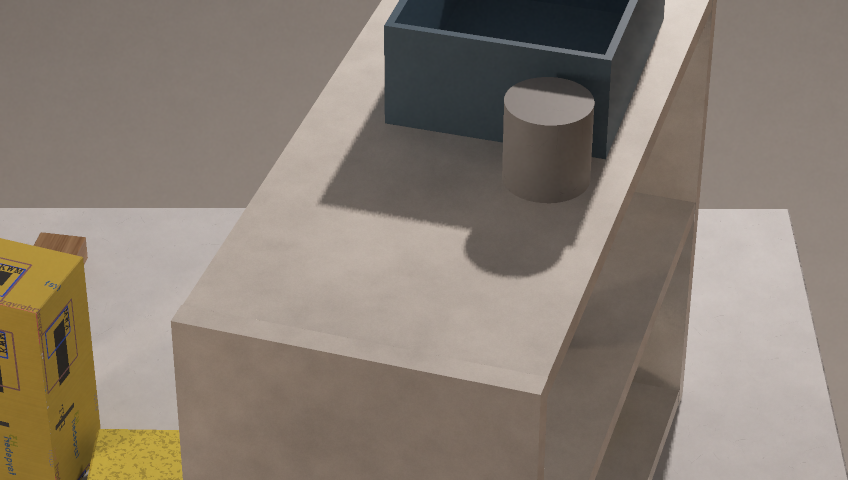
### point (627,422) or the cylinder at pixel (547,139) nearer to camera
cylinder at pixel (547,139)

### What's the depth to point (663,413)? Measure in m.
1.87

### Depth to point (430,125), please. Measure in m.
1.52

